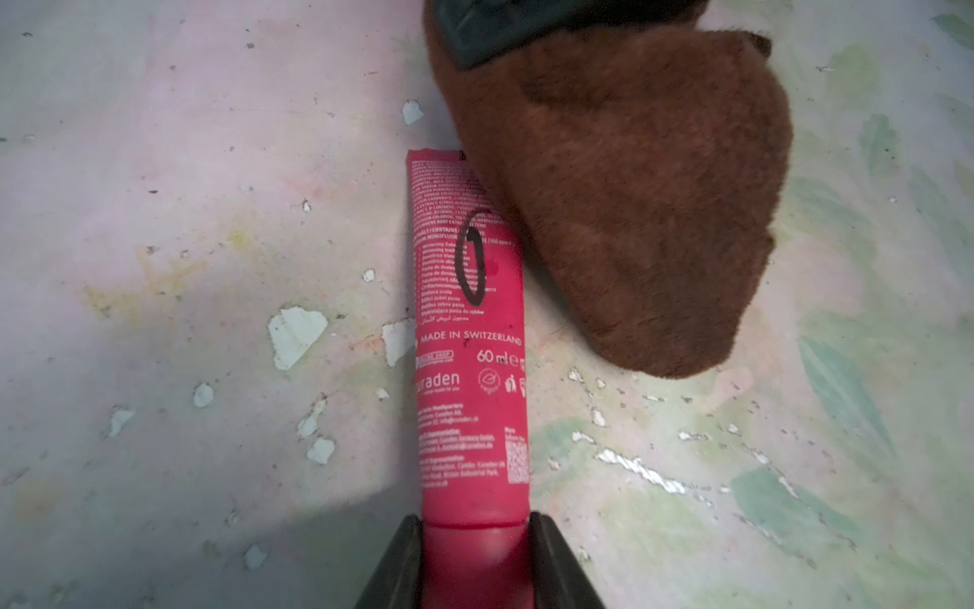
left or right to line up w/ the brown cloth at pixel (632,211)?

Right, I think.

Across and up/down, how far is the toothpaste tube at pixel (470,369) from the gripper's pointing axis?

You'd move 0.1 in left and 1.3 in up.

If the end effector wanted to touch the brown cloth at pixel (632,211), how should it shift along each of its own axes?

Move the gripper 1.8 in right, 2.8 in up and 1.5 in forward.

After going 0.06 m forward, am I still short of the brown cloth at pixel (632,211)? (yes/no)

no

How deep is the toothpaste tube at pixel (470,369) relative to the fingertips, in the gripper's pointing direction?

Around 0.7 in to go.

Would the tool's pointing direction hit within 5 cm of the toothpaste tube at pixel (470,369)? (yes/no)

yes

